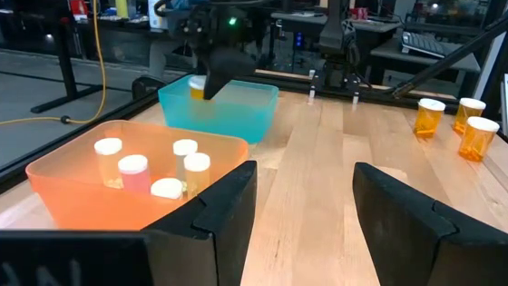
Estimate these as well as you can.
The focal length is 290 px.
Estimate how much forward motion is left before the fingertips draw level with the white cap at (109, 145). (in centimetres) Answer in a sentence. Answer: Ignoring sideways offset, the white cap at (109, 145) is ahead of the fingertips along the gripper's pointing direction by 19.6 cm.
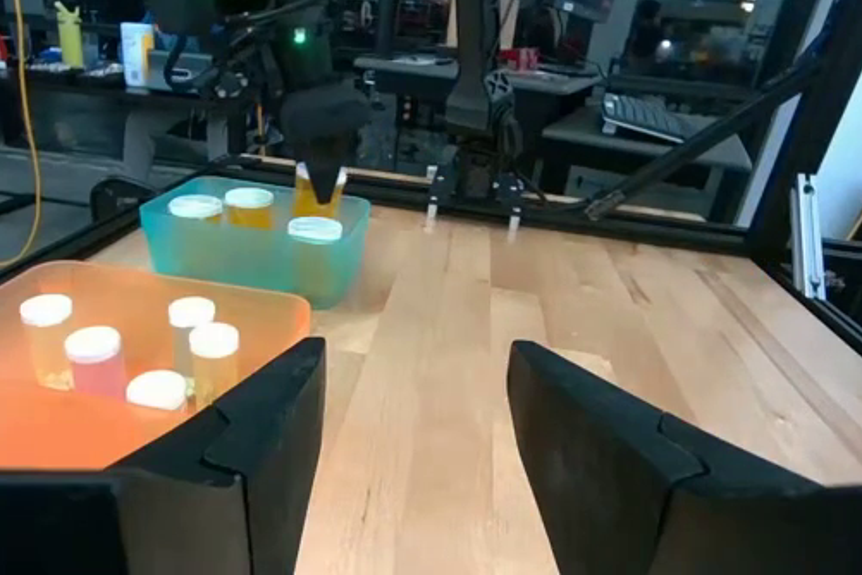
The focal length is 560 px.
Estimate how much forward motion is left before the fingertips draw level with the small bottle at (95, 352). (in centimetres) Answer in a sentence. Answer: Ignoring sideways offset, the small bottle at (95, 352) is ahead of the fingertips along the gripper's pointing direction by 16.2 cm.
